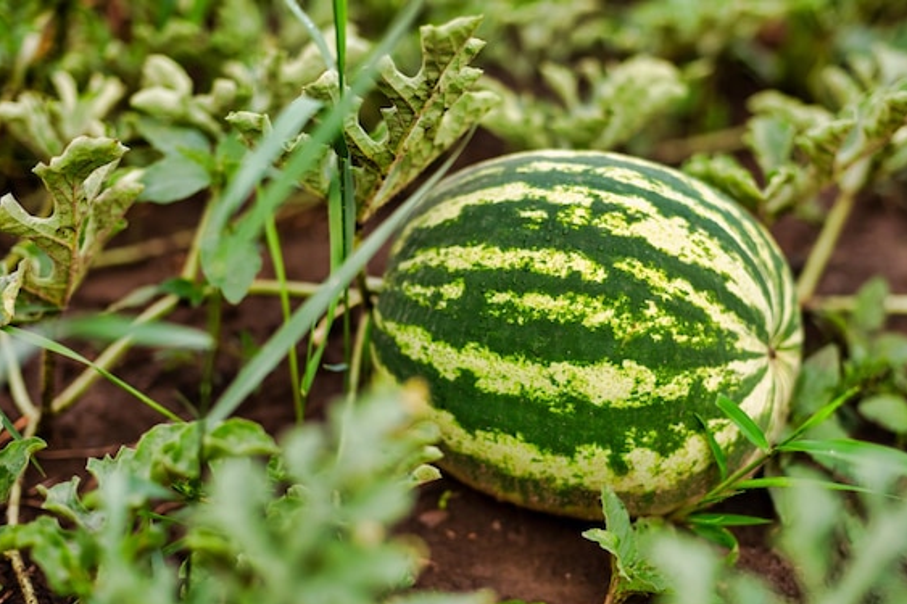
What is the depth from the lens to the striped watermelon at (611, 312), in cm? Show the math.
Edge pixels: (368, 334), (802, 334)
Actual size across the view ~ 24.1 cm
Size in the image = 802 - 368 = 434 px
Focal length ~ 1680 px
Distance from the camera = focal length * actual size / size in the image = 1680 * 24.1 / 434 = 93.3 cm
